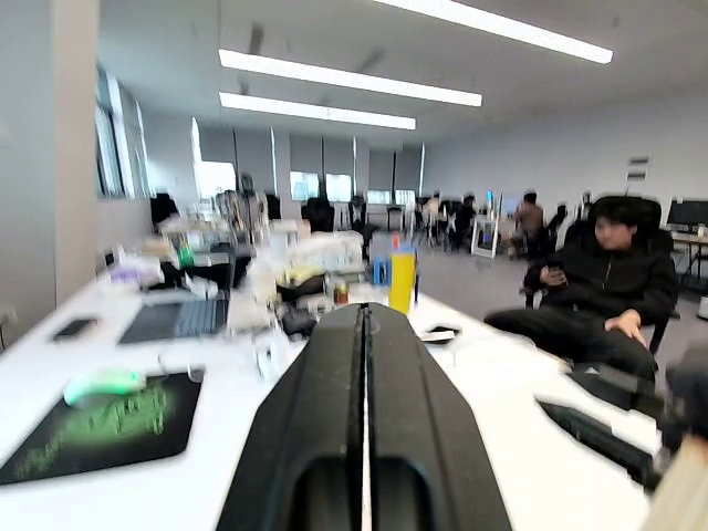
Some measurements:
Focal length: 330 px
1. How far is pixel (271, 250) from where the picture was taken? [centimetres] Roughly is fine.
158 cm
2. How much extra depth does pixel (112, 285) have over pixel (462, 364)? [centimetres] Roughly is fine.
44 cm
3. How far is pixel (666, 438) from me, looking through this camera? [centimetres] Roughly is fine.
21 cm
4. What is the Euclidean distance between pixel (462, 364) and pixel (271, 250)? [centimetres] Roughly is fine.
113 cm
